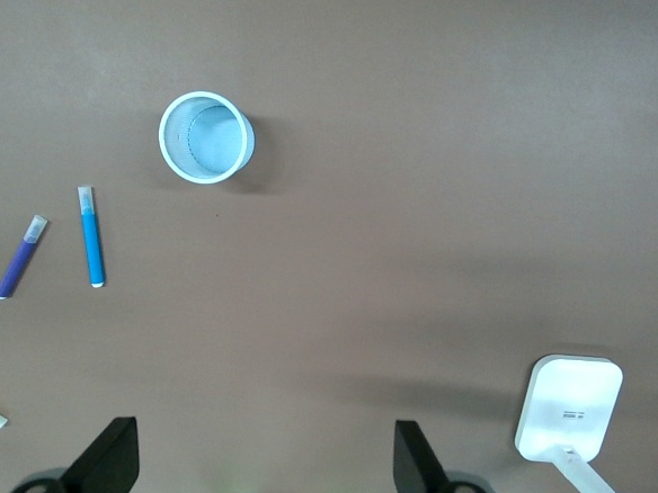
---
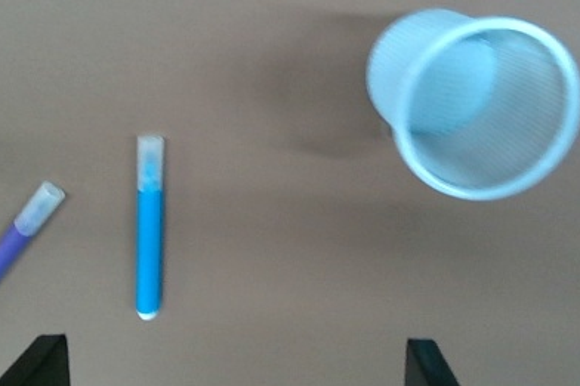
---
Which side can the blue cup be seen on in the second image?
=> right
